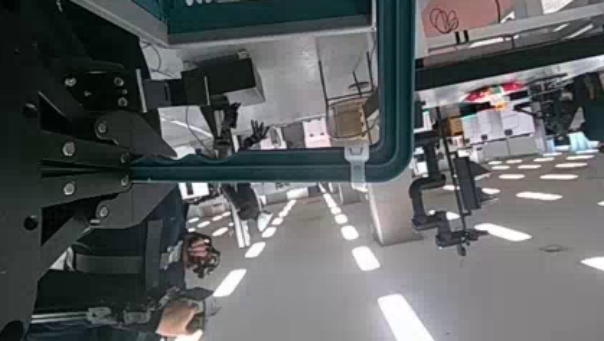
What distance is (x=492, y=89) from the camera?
1.613 m

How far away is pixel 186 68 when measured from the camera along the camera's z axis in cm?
252.4

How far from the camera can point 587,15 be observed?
56.18 inches

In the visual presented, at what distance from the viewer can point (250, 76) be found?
2425 millimetres

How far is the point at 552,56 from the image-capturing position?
4.353ft

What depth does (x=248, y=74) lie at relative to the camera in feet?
7.960

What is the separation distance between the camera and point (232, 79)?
2.442 m
